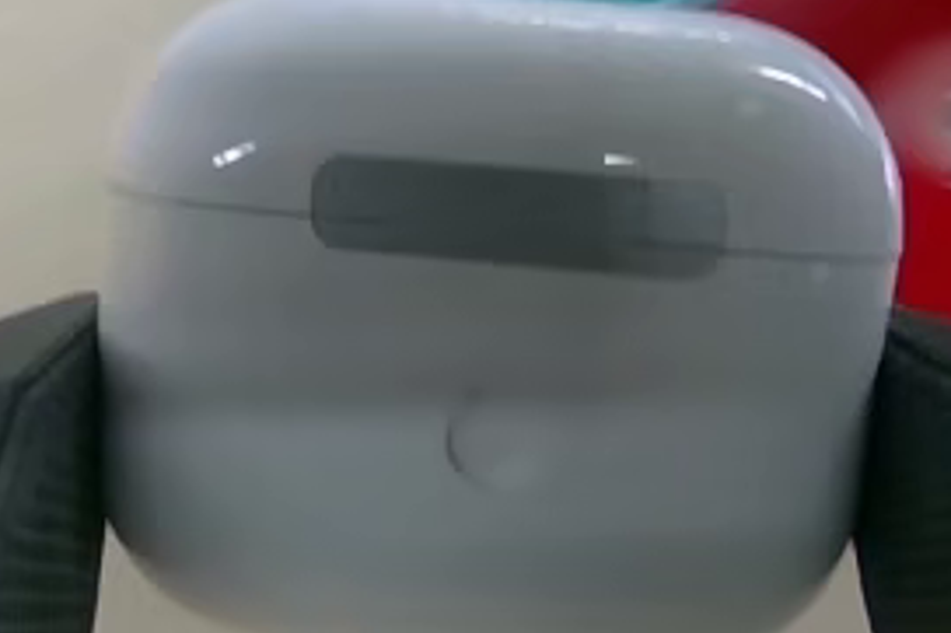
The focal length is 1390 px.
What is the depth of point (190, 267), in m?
0.087
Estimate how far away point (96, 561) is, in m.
0.092
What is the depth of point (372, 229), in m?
0.085
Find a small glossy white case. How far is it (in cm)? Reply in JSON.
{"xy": [501, 319], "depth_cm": 8.6}
